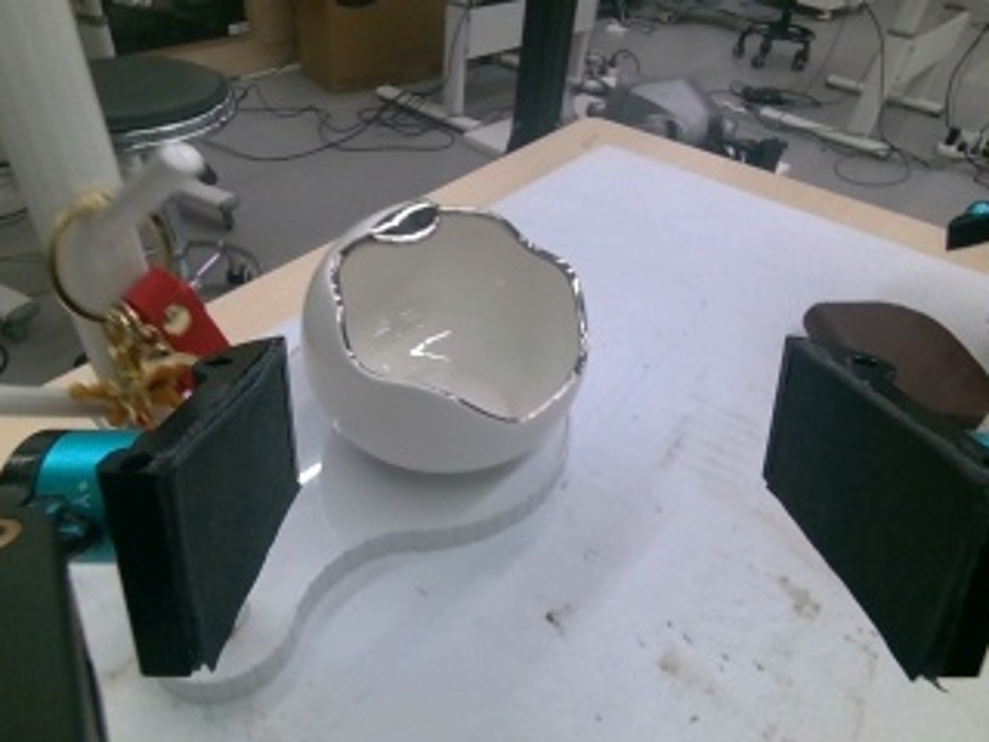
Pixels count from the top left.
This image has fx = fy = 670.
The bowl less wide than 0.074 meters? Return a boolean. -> false
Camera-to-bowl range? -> 0.361 meters
